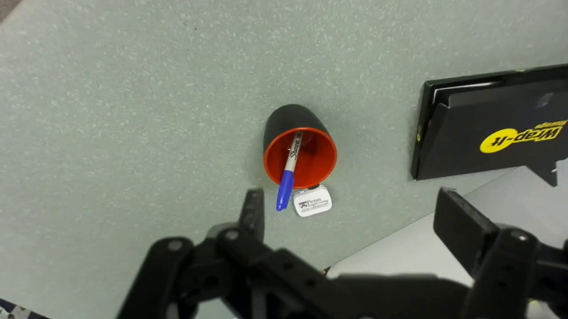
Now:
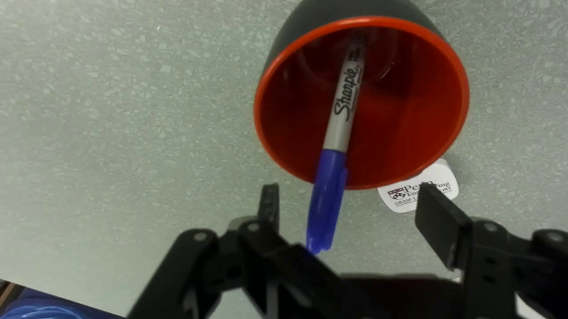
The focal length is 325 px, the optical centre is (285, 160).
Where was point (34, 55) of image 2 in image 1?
[129, 105]
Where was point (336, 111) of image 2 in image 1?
[291, 156]
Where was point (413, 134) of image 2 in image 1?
[317, 168]
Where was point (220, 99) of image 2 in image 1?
[224, 143]
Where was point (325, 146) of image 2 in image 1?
[285, 169]
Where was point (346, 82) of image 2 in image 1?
[295, 145]
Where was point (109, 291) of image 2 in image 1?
[59, 288]
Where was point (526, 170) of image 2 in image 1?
[361, 197]
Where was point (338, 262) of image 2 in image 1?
hidden
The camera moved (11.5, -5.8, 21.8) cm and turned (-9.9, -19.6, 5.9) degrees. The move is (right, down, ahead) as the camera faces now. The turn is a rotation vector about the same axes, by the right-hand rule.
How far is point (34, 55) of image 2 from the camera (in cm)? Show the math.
In image 1: (129, 105)
Lens distortion: small
With the camera's turn undone = (129, 105) rotated by (9.9, 19.6, -5.9) degrees = (240, 63)
Parallax in x = 240 - 34 = 206 px
Pixels from centre = 240 - 285 = -45 px
Depth = (focal length * move right - pixels from centre * move ahead) / parallax = (325 * 11.5 - (-45) * 21.8) / 206 = (3737.5 - (-981)) / 206 = 4718.5 / 206 = 22.9 cm
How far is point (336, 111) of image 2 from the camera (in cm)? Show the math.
In image 1: (291, 156)
Lens distortion: small
With the camera's turn undone = (291, 156) rotated by (9.9, 19.6, -5.9) degrees = (405, 90)
Parallax in x = 405 - 336 = 69 px
Pixels from centre = 405 - 285 = 120 px
Depth = (focal length * move right - pixels from centre * move ahead) / parallax = (325 * 11.5 - 120 * 21.8) / 69 = (3737.5 - 2616) / 69 = 1121.5 / 69 = 16.3 cm
